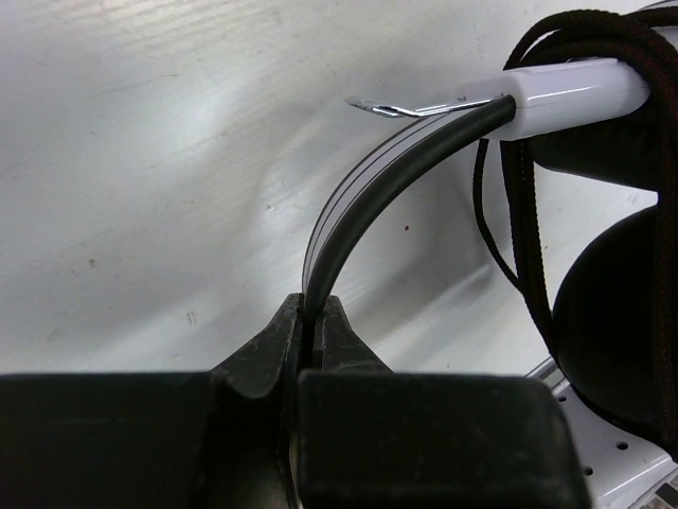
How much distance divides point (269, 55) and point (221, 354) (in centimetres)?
12.8

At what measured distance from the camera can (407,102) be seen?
0.611ft

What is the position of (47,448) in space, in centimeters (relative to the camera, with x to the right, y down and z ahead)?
(-2.1, 1.4, 3.1)

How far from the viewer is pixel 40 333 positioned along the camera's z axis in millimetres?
152

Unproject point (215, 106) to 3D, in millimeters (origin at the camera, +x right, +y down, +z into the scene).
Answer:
(-42, -55, 150)

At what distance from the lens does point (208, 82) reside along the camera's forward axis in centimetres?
14.6

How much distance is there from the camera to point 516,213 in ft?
0.560

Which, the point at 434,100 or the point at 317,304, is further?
the point at 434,100

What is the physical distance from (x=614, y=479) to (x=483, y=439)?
0.536 feet

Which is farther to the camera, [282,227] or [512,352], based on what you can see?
[512,352]

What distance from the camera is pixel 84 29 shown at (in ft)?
0.409

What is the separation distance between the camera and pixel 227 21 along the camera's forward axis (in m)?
0.141

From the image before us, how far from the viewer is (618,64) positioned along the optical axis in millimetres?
108

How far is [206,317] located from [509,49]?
192 mm

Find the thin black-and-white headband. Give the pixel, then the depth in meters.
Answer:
(366, 196), 0.114 meters

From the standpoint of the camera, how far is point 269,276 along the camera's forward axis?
188 millimetres

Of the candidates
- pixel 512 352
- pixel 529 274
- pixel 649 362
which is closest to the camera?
pixel 649 362

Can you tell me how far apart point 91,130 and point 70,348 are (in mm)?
83

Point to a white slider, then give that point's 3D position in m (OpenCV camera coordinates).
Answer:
[572,93], at (0.062, -0.042, 0.106)
